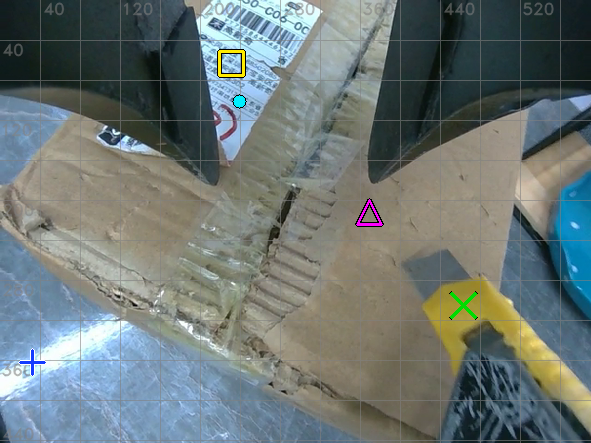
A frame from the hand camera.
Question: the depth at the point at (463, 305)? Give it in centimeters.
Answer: about 10.7 centimetres

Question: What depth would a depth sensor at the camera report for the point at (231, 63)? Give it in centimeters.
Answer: about 16.7 centimetres

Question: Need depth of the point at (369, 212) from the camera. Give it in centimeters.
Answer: about 14.6 centimetres

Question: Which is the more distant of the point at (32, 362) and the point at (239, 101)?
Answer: the point at (32, 362)

